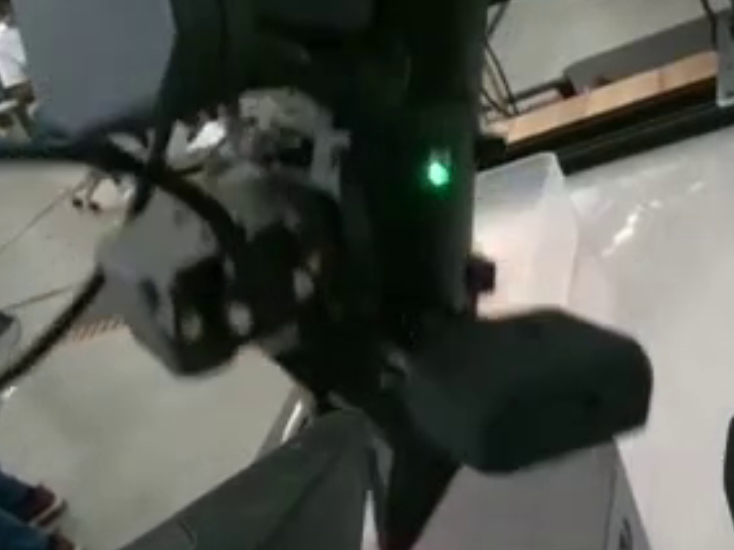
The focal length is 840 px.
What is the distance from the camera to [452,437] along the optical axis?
21.0 cm

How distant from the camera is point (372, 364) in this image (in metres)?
0.25

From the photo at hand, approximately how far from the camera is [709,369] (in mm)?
450

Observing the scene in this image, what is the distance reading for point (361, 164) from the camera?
230 millimetres

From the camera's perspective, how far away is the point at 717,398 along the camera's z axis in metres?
0.43

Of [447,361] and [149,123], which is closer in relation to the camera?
[149,123]

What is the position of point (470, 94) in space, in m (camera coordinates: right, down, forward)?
(0.030, -0.051, 0.238)

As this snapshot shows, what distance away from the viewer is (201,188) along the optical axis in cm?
21.5

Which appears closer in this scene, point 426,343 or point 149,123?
point 149,123

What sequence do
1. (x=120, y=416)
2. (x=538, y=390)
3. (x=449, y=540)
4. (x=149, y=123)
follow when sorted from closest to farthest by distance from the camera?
(x=149, y=123) < (x=538, y=390) < (x=449, y=540) < (x=120, y=416)

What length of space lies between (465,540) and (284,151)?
0.836 ft

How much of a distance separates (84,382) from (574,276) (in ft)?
9.66

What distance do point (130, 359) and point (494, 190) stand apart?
278.6 cm

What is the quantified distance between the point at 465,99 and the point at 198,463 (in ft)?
7.50

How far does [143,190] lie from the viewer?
21.4 centimetres

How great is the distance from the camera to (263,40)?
0.609 ft

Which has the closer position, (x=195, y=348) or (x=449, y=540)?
(x=195, y=348)

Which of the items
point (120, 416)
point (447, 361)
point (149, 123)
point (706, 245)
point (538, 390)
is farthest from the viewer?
point (120, 416)

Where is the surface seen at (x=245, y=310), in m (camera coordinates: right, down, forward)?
(-0.030, 0.009, 0.219)

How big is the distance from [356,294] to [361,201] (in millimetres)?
27

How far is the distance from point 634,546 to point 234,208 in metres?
0.21

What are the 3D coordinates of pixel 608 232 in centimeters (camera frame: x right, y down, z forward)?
(18.1, -3.2, 61.5)

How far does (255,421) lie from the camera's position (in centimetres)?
241.4
